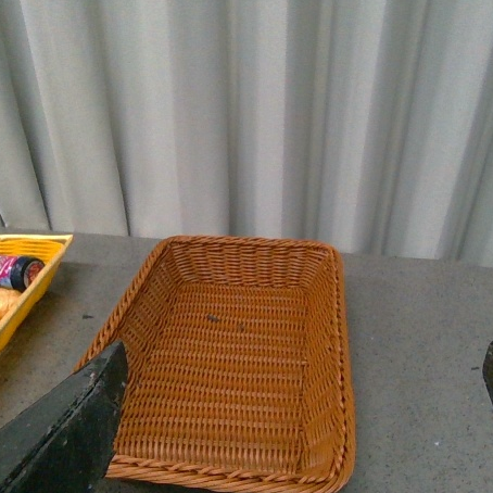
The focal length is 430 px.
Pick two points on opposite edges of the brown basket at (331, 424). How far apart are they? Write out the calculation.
Actual size ≈ 24.5 cm
Edge pixels: (81, 360), (350, 371)
Size in pixels = √((350 − 81)² + (371 − 360)²) = 269 px
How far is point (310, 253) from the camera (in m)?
0.586
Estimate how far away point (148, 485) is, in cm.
35.7
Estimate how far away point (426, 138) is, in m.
0.628
